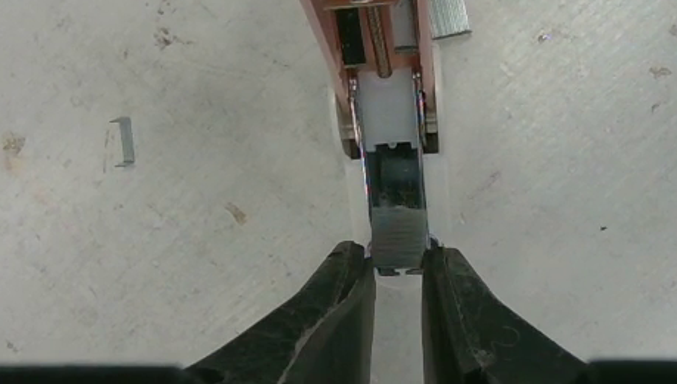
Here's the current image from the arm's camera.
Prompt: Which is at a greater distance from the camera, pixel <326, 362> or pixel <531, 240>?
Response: Pixel <531, 240>

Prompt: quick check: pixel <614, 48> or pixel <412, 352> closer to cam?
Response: Pixel <614, 48>

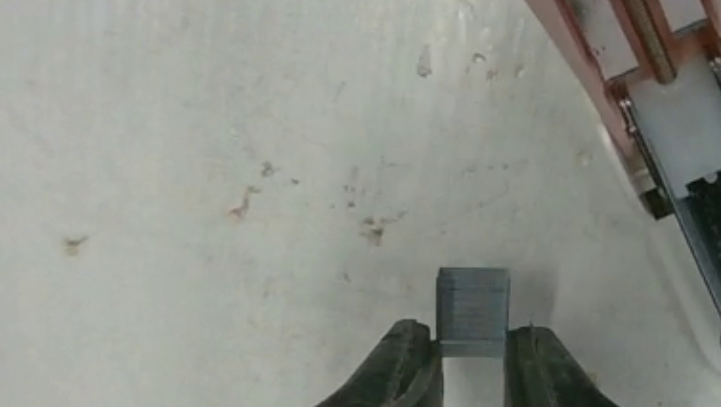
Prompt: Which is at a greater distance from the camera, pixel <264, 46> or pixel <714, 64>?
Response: Pixel <264, 46>

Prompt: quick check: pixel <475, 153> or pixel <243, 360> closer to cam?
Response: Pixel <475, 153>

